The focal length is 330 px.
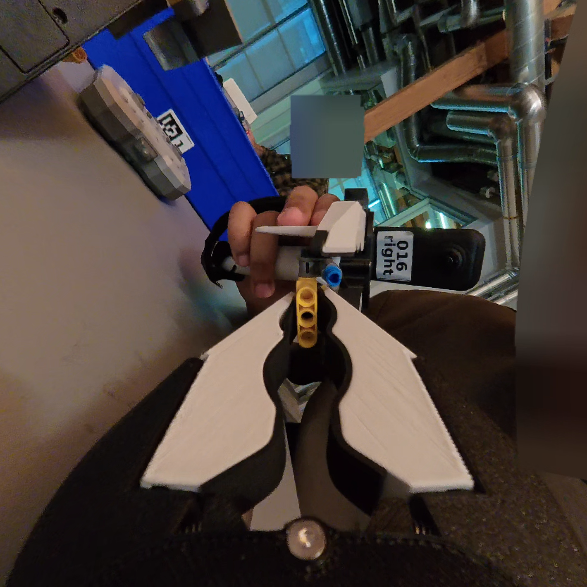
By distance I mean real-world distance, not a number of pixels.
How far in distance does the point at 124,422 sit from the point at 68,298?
0.351 ft

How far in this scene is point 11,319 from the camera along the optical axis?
126mm

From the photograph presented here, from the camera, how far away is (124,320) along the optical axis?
0.185 m

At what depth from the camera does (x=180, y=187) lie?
338 millimetres

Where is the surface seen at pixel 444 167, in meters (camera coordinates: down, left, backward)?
(-1.425, -1.787, -4.004)

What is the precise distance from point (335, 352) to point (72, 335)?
0.117 meters

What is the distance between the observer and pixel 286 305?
0.122 m

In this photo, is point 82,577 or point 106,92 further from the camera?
point 106,92

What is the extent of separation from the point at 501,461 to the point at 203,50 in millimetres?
259

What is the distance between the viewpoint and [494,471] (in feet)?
0.198

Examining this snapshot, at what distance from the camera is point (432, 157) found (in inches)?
148.71

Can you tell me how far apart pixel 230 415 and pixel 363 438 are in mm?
31

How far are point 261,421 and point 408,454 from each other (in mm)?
33

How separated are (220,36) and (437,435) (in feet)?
0.792

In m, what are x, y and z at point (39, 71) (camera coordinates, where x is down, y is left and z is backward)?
(-0.094, 0.109, -0.164)

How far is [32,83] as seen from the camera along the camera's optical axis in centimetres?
24.2

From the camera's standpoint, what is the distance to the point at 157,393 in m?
0.083

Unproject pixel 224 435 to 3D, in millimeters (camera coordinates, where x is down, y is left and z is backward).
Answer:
(32, 15, -71)

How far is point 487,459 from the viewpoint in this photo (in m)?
0.063
